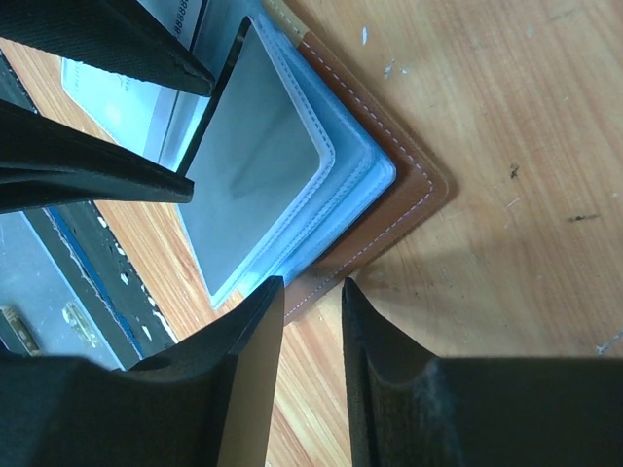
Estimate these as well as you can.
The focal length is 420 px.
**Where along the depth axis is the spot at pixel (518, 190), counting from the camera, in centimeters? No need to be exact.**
That's 10 cm.

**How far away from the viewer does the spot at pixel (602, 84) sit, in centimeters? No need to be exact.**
Roughly 8 cm from the viewpoint.

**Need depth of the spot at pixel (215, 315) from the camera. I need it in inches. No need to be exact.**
Depth: 9 in.

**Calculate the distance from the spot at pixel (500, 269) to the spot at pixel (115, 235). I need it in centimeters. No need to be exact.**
Close to 23 cm.

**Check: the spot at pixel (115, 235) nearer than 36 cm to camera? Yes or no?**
yes

